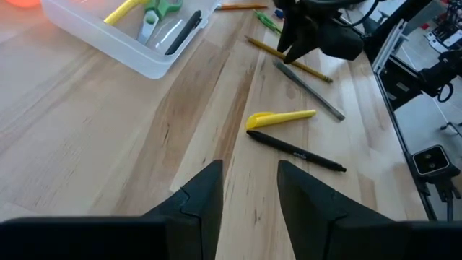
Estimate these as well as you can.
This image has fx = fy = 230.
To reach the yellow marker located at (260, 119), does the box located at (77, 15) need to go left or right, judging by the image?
right
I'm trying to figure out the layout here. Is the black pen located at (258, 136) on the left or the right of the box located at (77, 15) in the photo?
right
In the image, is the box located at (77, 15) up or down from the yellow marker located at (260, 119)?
up
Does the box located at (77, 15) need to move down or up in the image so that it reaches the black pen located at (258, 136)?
down
